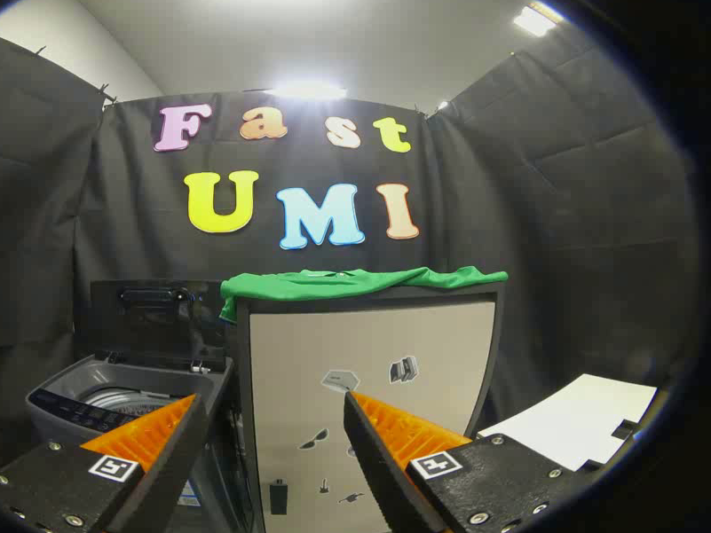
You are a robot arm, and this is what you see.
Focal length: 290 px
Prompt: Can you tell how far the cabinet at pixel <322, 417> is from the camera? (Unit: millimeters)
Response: 346 millimeters

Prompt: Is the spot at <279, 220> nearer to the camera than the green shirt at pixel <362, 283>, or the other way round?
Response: The green shirt at pixel <362, 283>

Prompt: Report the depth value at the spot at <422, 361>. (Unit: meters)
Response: 0.379 meters

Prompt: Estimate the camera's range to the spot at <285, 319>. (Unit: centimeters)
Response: 33.8 centimeters

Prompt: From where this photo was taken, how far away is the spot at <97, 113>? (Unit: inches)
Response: 32.2 inches

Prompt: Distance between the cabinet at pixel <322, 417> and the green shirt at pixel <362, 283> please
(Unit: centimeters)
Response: 21.6 centimeters

